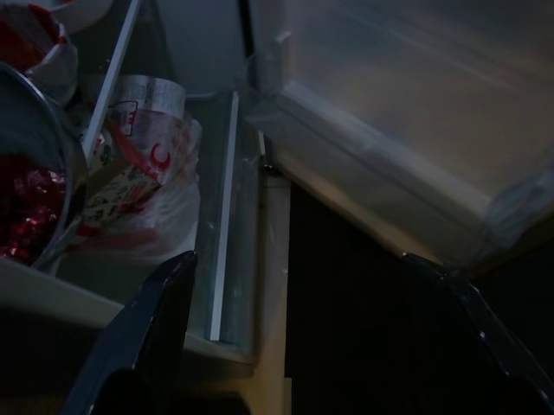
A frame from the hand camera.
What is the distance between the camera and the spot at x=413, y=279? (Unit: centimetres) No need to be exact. ~10 centimetres
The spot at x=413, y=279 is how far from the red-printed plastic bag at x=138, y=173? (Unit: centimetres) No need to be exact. ~32 centimetres
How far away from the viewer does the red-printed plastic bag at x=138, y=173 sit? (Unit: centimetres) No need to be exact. ~36 centimetres
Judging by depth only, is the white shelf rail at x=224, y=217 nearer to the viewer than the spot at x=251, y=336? yep
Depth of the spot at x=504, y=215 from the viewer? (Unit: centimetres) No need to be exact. ~36 centimetres
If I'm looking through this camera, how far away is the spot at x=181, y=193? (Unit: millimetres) ~426 millimetres
